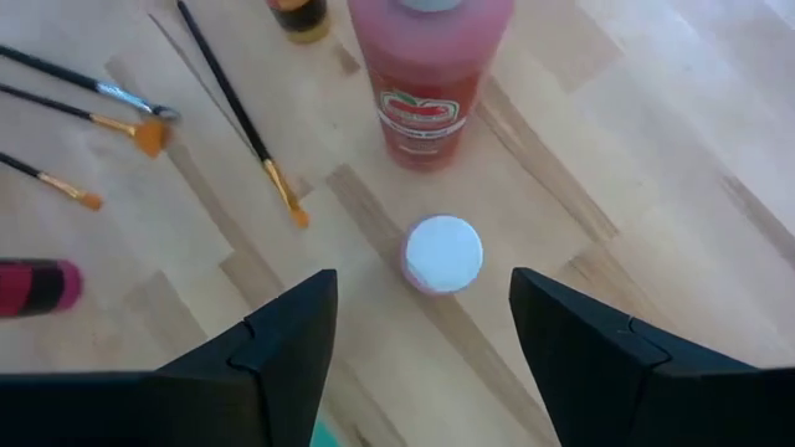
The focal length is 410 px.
Reading the picture as a north-up map, is the larger pink bottle seen at [427, 75] further north than the small pink bottle seen at [444, 253]?

Yes

If this image loads line by line from the bottom up, which of the small pink bottle seen at [444, 253] or the larger pink bottle seen at [427, 75] appears on screen first?

The small pink bottle

